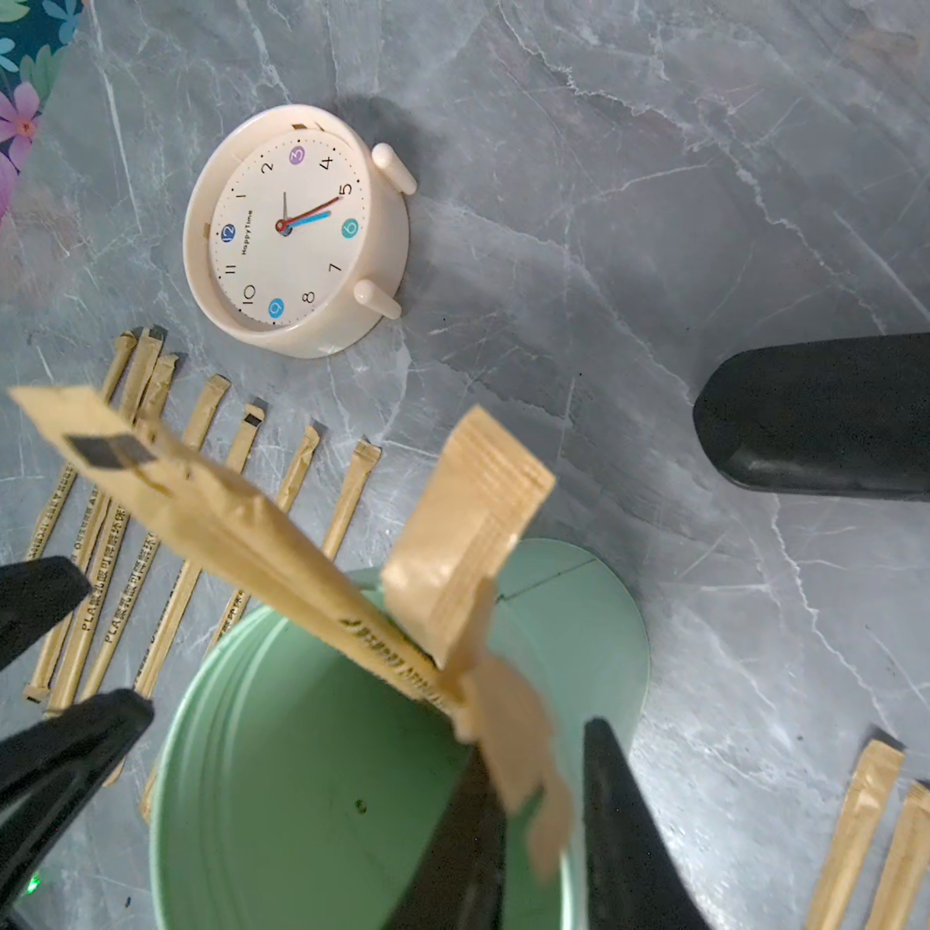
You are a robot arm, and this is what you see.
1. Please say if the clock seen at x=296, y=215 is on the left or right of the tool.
Left.
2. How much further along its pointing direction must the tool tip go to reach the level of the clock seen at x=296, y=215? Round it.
25 centimeters.
